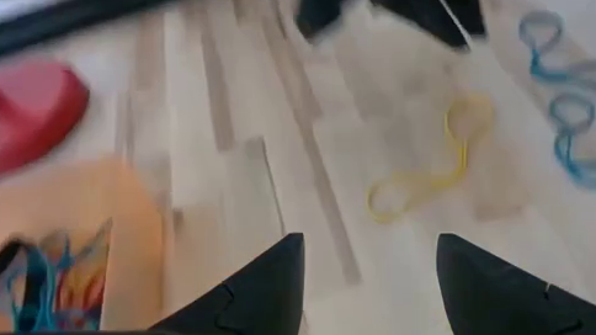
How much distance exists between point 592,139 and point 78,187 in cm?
39.4

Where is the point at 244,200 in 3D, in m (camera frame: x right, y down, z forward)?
(-0.042, 0.027, 0.327)

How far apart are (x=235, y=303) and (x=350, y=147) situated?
10.72 inches

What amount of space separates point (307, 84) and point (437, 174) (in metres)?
0.158

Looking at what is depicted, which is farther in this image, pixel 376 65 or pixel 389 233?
pixel 376 65

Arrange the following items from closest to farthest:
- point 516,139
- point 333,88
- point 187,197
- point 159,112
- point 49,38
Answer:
point 516,139 → point 187,197 → point 333,88 → point 159,112 → point 49,38

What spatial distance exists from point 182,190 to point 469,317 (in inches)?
11.83

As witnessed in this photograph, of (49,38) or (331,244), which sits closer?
(331,244)

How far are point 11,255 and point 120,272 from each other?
0.148m

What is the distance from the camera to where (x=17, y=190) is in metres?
0.317

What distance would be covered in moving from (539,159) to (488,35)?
147 millimetres

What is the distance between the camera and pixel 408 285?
25.4cm

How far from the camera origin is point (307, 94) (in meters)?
0.380

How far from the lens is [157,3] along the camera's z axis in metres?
0.533

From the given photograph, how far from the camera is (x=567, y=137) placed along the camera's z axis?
0.283 m

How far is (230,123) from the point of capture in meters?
0.383

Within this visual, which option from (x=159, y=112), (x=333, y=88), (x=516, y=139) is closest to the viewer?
(x=516, y=139)

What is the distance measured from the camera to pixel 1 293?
299mm

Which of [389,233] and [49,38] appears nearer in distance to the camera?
[389,233]

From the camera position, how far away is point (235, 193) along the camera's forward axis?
1.095 feet

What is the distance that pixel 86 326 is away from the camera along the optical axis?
0.273 m

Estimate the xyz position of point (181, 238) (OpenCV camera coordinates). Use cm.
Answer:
(-9.1, 5.6, 32.2)

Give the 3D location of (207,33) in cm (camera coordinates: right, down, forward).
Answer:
(-10.3, -15.4, 47.7)
